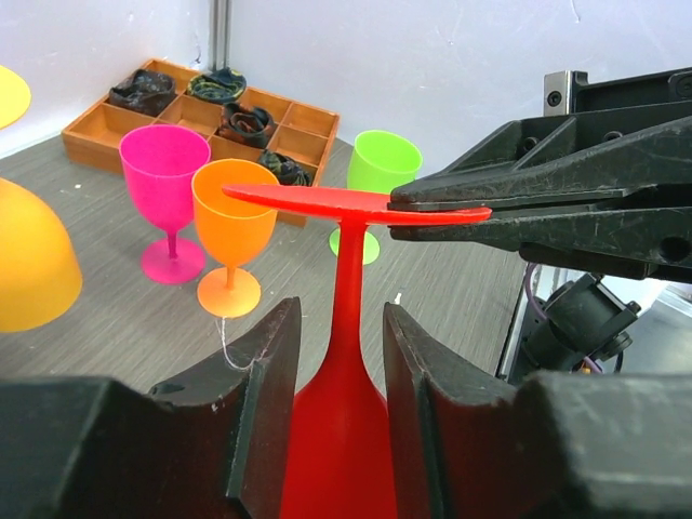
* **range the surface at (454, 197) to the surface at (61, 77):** 70.5cm
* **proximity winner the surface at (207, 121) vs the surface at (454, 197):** The surface at (454, 197)
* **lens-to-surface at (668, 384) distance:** 3.5cm
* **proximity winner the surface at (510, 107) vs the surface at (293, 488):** The surface at (293, 488)
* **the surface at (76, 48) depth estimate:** 60.7cm
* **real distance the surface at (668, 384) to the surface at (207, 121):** 75.4cm
